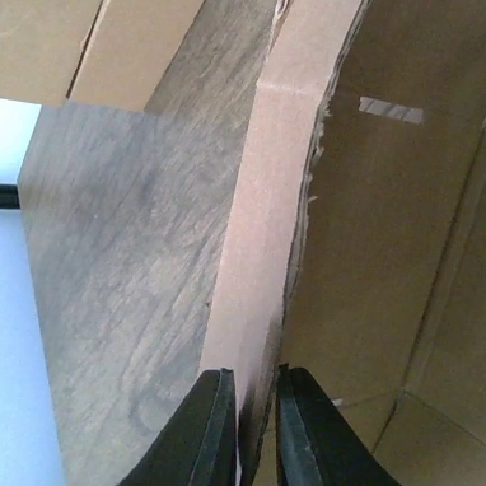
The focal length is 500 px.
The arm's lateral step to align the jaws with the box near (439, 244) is 6.9 centimetres right.
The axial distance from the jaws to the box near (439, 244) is 9.3 centimetres.
